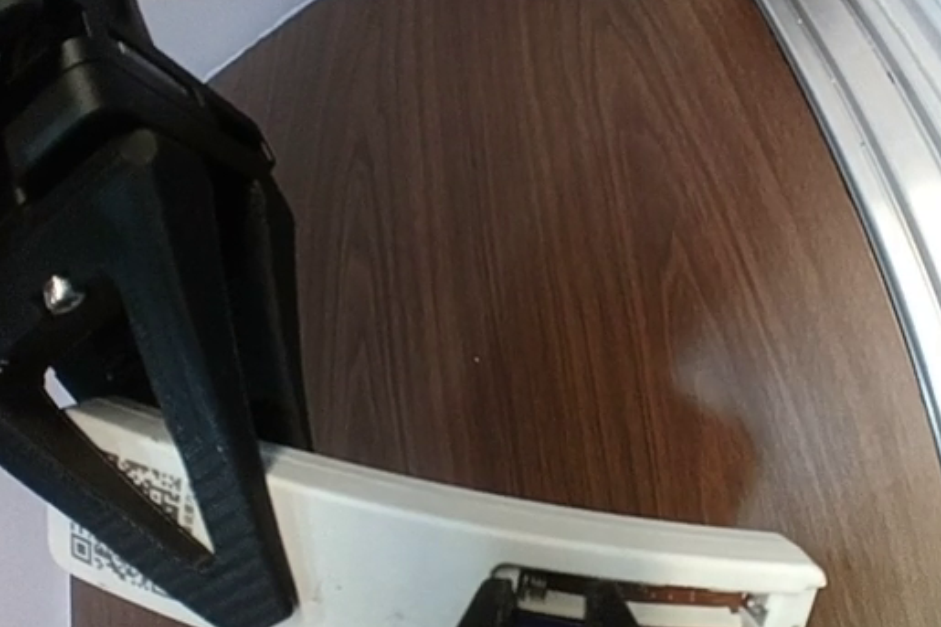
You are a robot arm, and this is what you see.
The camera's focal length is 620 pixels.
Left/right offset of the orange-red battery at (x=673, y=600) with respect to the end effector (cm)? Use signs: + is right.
2.2
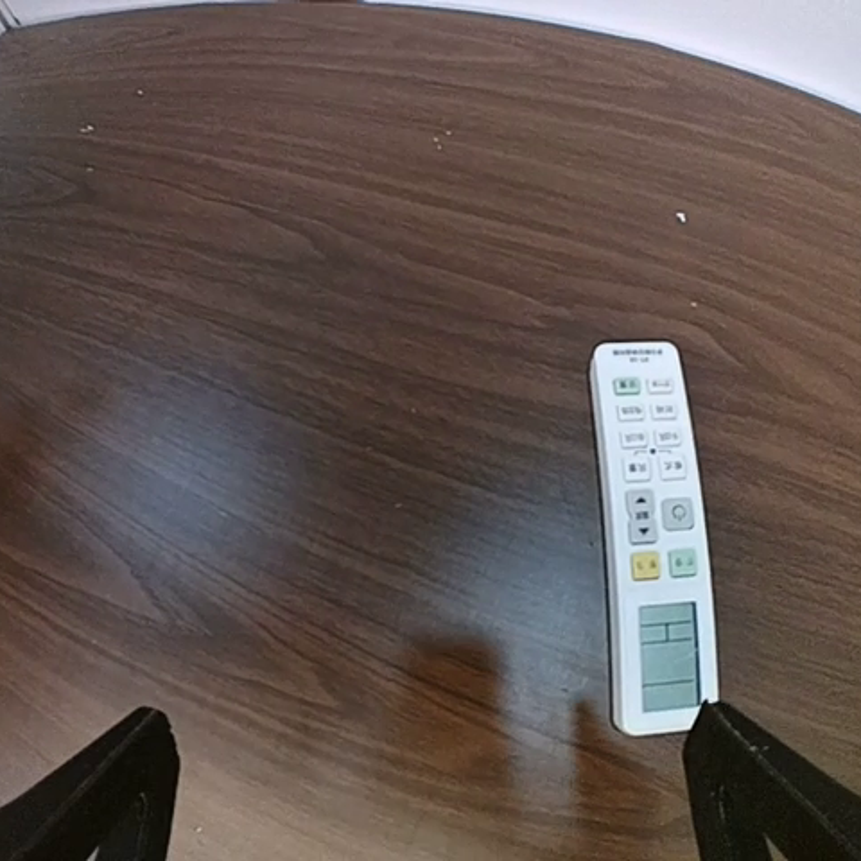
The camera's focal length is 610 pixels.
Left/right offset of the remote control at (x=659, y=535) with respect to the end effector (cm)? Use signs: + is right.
8.2
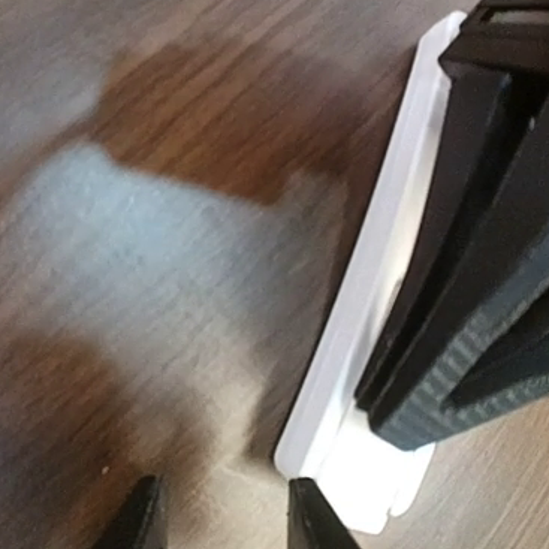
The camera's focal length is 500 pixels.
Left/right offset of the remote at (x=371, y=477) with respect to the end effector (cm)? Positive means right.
3.5
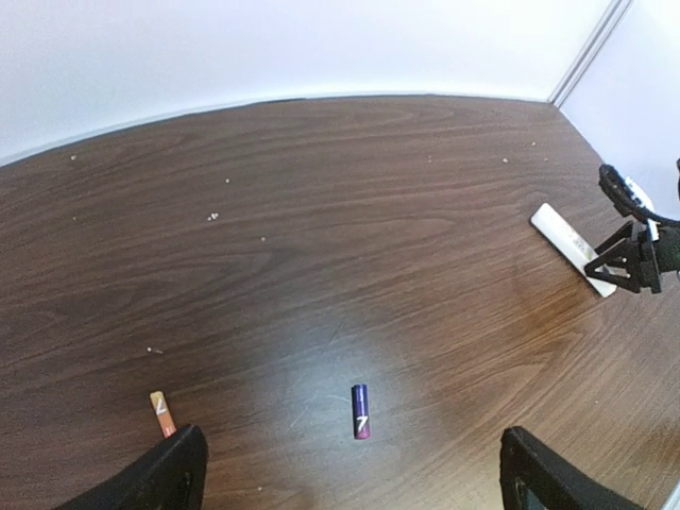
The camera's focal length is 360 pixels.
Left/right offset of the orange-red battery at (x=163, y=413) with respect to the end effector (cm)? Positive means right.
-14.0
